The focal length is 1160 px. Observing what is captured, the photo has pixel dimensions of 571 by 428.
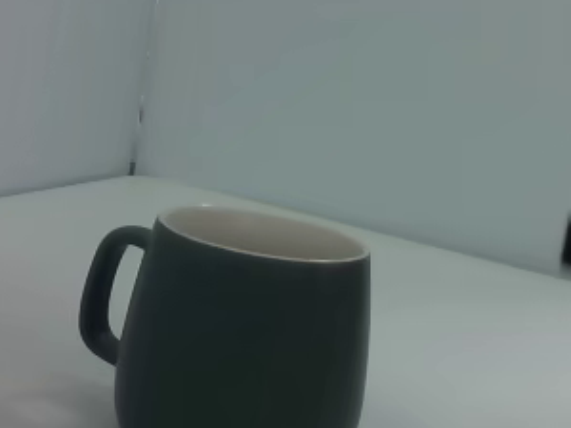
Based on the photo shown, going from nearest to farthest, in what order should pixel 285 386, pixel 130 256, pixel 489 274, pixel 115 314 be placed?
pixel 285 386 → pixel 115 314 → pixel 130 256 → pixel 489 274

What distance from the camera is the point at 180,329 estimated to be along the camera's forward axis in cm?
41.0

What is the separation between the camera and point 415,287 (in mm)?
765

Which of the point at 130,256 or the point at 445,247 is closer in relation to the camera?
the point at 130,256

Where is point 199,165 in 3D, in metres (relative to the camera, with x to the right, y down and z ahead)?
(-0.072, -0.041, 0.976)

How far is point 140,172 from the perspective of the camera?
0.998 m

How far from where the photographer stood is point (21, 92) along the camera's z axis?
2.636 feet

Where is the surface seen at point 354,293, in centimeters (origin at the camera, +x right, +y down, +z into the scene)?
(2.5, 2.8, 42.2)

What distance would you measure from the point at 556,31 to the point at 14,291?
1.488ft

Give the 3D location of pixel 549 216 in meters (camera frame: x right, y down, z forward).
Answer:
(0.193, 0.002, 0.877)

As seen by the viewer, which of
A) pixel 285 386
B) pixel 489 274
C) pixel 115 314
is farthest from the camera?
pixel 489 274

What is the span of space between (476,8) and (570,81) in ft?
0.284

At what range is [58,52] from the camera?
83.6 centimetres

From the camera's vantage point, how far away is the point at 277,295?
0.404m

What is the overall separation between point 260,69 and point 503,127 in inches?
7.86

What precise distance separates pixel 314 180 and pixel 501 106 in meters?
0.160

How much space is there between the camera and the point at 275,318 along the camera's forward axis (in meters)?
0.405

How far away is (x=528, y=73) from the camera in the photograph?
0.868 m

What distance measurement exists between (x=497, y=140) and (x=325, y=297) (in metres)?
0.501

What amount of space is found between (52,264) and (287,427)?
29.9 cm

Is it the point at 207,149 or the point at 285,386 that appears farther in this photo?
the point at 207,149

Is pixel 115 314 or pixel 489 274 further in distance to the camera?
pixel 489 274

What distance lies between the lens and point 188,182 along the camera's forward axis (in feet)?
3.221
